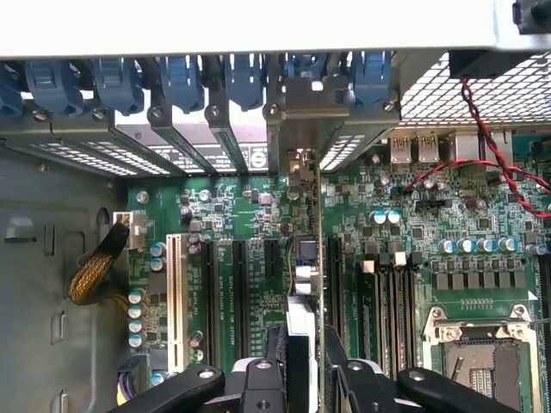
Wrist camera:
[request] Is the separation between the surface at (426, 235) and the camera under 22 inches? Answer in JSON.
[reply] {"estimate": true}
[request] Is the surface at (321, 121) further away from the camera than the surface at (152, 376)? Answer in JSON.
[reply] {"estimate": false}
[request] Which is more close to camera, the surface at (13, 186) or the surface at (275, 202)? Answer in JSON.
[reply] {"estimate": "surface at (13, 186)"}
[request] From where this photo was taken, how far away is the surface at (437, 83), in inches? Answer in JSON.
[reply] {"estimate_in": 5.4}
